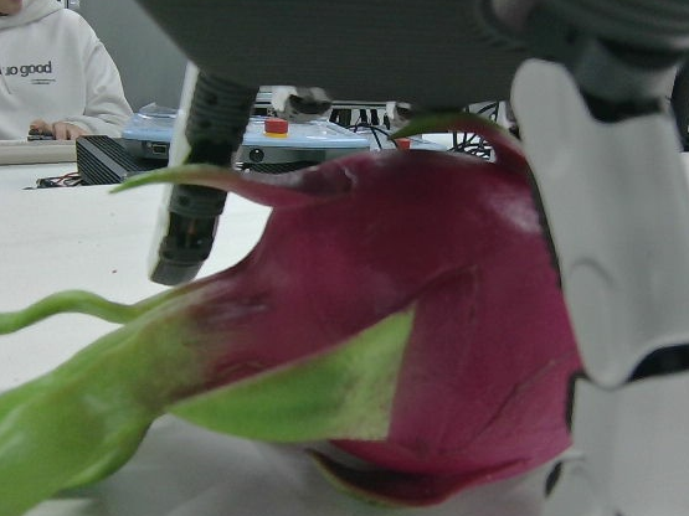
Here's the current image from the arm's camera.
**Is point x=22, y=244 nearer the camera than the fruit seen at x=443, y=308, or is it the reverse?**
The closer one is the fruit seen at x=443, y=308.

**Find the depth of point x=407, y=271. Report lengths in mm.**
Its depth is about 133 mm.

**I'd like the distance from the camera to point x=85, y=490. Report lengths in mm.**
Approximately 170 mm.

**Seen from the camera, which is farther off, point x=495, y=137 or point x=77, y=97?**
The more distant is point x=77, y=97.

